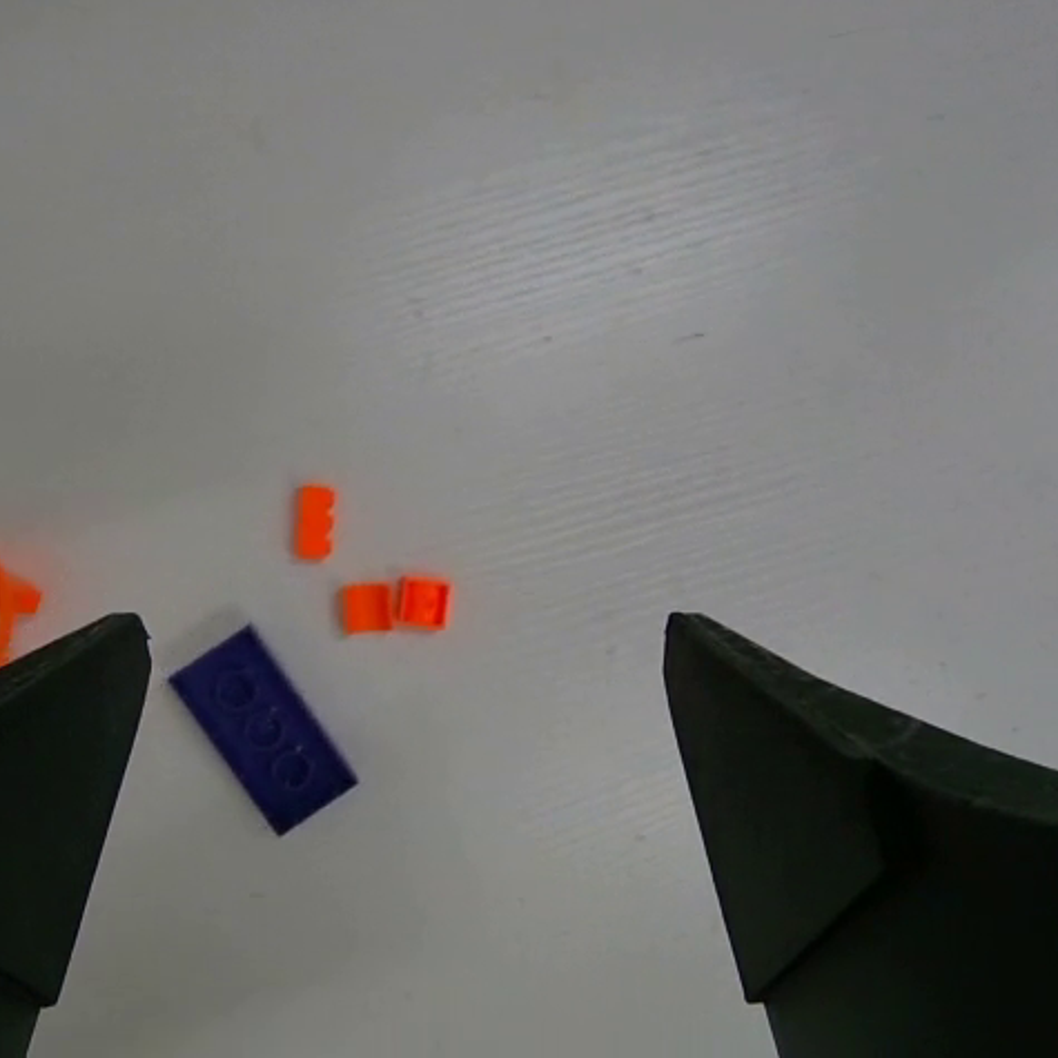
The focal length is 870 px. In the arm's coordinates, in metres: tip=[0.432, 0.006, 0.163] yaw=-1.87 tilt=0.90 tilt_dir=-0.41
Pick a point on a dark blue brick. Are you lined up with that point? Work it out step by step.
Dark blue brick: at (237, 691)
Spot straight below the gripper: (361, 587)
Offset right in the picture ~ -0.042 m
Offset up in the picture ~ -0.033 m
Picture right, in the arm's axes = (cos(yaw), sin(yaw)) = (cos(-1.87), sin(-1.87)) = (-0.295, -0.956)
Picture up, in the arm's axes = (-sin(yaw), cos(yaw)) = (0.956, -0.295)
Move = offset right * picture right + offset up * picture up = -0.042 * (-0.295, -0.956) + (-0.033) * (0.956, -0.295) = (-0.019, 0.050) m
Goal = tip + move = (0.432, 0.006) + (-0.019, 0.050) = (0.413, 0.056) m
Length of the move = sqrt((-0.019)**2 + 0.050**2) = 0.053 m
Lined up (within 0.02 m)? 0.053 >= 0.02, so no
